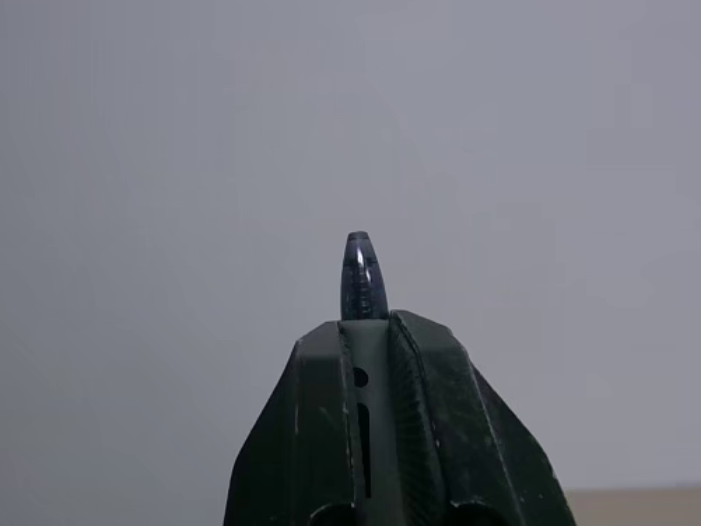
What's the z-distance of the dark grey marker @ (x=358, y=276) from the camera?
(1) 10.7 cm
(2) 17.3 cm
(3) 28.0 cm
1

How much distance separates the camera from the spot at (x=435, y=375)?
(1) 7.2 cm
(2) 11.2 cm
1

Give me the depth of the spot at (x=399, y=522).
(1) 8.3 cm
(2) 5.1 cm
1

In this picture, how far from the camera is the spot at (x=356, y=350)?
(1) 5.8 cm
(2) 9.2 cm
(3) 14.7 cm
2

